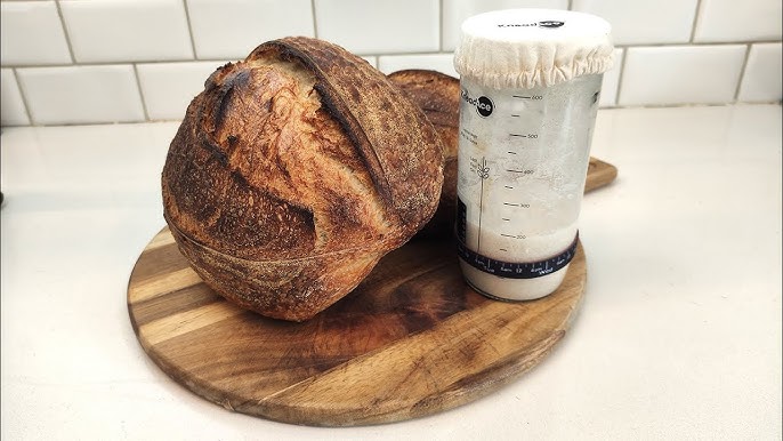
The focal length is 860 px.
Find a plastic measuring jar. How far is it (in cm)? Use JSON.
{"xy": [525, 144], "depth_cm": 50.9}
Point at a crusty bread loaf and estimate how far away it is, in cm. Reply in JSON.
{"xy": [297, 177], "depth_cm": 49.3}
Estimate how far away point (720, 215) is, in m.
0.684
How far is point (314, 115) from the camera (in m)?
0.505
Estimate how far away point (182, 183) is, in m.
0.515
